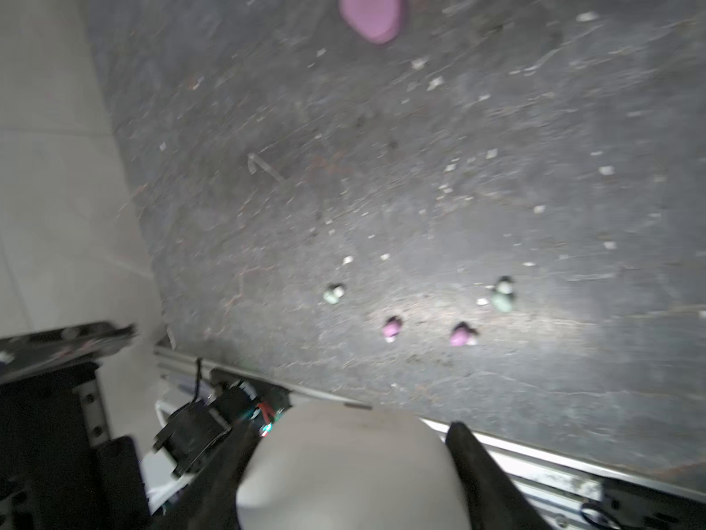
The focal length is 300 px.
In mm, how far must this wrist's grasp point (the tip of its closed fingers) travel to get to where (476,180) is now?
253

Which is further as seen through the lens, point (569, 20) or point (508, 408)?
point (508, 408)

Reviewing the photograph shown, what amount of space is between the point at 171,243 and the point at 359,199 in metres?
0.409

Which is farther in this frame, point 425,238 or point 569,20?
point 425,238

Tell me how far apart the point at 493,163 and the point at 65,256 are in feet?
2.444

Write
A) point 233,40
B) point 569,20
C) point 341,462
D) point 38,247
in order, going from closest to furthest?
point 341,462
point 569,20
point 233,40
point 38,247

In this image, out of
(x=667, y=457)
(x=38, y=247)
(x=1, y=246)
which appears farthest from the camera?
(x=38, y=247)

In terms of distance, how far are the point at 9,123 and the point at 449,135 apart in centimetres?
72.0

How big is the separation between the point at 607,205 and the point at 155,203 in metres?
0.649

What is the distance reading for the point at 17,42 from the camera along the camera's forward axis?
51.3 centimetres

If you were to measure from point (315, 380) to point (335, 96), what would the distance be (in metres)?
0.367

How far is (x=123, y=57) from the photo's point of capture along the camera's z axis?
1.595 ft

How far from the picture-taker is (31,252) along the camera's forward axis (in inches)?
20.83

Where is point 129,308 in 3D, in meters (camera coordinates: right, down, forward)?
(-0.501, 0.090, 0.663)

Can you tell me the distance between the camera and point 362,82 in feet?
1.011

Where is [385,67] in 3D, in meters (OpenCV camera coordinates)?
(0.032, -0.182, 0.293)

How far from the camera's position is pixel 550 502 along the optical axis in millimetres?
324

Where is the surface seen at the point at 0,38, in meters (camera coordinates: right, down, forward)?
(-0.589, -0.356, 0.496)

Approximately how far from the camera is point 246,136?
0.401 meters

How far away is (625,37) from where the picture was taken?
211 mm

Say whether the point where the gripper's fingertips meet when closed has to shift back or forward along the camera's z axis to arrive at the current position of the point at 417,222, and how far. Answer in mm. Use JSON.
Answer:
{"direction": "forward", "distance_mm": 223}

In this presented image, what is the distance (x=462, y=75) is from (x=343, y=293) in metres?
0.255

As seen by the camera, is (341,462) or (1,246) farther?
(1,246)

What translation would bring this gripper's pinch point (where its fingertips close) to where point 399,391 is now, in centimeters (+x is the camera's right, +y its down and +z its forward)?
(6.0, 10.4, 29.1)

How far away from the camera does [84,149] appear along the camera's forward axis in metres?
0.589

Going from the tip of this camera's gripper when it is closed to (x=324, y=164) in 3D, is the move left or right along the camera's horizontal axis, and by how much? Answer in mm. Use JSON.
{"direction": "left", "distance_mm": 34}

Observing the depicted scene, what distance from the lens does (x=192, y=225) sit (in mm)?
509
